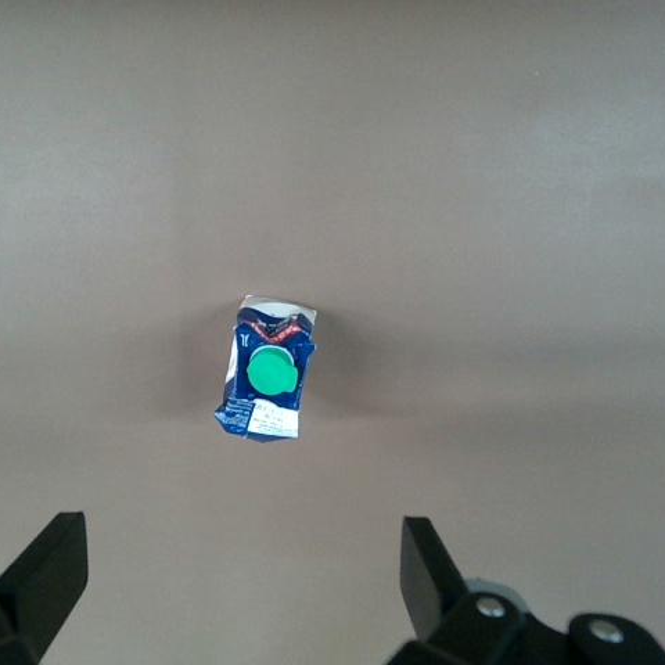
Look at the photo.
sideways and up-down fingertip shift to the green cap	Right by 0.5 cm and up by 0.8 cm
approach-axis distance from fingertips to the green cap	21.0 cm
